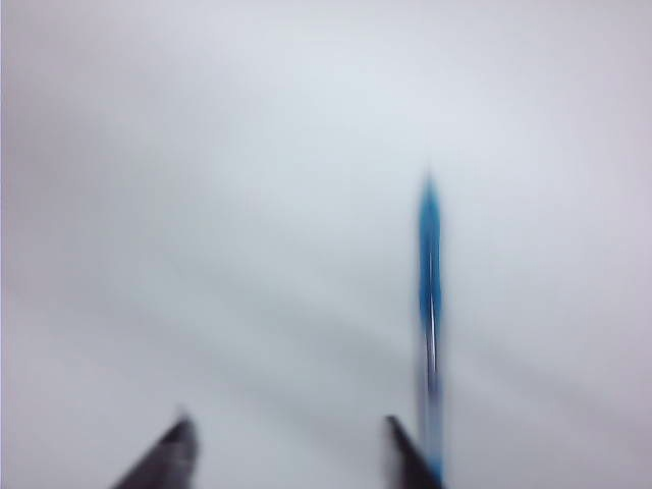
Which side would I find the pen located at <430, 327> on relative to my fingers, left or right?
right
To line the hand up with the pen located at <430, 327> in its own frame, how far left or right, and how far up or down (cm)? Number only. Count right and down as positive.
5.3, 6.7
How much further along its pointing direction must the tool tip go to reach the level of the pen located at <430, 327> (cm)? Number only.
10.5
